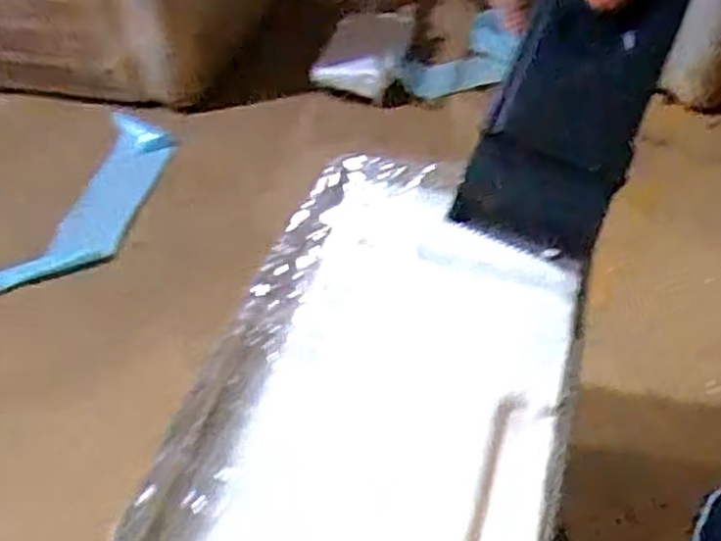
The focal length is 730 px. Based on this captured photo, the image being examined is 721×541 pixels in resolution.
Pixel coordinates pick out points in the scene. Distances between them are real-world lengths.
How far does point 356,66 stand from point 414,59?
0.113 metres

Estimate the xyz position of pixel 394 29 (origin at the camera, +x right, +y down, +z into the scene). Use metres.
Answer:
(0.057, -0.400, 1.219)

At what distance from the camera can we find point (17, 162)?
112.3cm

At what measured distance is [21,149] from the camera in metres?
1.119

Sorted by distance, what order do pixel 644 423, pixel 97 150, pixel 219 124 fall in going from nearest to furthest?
pixel 644 423
pixel 219 124
pixel 97 150

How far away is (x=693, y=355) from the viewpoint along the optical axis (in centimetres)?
68.0

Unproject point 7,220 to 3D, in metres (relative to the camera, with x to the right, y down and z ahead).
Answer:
(-0.522, -0.075, 1.118)

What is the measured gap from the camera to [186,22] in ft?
3.364

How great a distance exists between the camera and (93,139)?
1091 millimetres

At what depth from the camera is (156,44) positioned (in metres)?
1.034

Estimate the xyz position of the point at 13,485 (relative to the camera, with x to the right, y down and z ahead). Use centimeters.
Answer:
(-28.4, 17.6, 61.8)

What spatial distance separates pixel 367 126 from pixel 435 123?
0.104m

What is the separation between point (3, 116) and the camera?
42.48 inches

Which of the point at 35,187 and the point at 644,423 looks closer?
the point at 644,423

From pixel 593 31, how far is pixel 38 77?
92.9 centimetres

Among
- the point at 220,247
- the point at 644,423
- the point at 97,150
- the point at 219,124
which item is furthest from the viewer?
the point at 97,150

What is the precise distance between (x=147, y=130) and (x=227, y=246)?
0.651ft

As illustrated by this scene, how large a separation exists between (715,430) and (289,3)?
81.9cm

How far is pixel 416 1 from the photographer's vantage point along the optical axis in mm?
1302

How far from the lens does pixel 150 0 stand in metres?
0.940

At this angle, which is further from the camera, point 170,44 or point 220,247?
point 170,44

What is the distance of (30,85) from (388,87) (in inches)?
19.45
